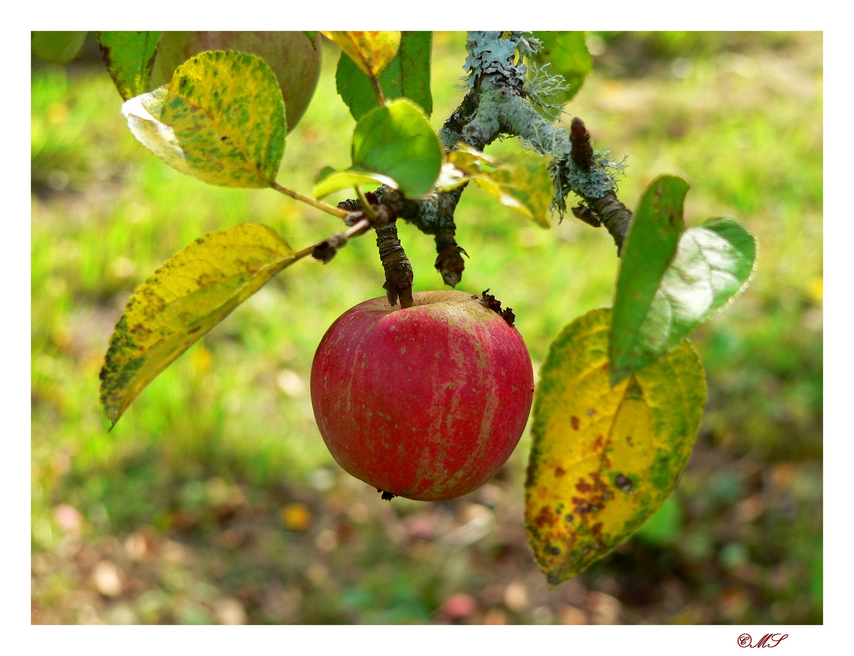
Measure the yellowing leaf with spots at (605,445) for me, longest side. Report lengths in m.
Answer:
0.085 metres
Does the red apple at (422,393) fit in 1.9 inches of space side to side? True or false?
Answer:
false
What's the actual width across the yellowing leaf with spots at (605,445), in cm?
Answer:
4.7 centimetres
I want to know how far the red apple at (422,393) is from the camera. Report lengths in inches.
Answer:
15.0 inches
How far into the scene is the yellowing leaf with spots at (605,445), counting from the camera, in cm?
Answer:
37.7 centimetres
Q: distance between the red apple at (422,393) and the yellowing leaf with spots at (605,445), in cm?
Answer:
5.9 centimetres
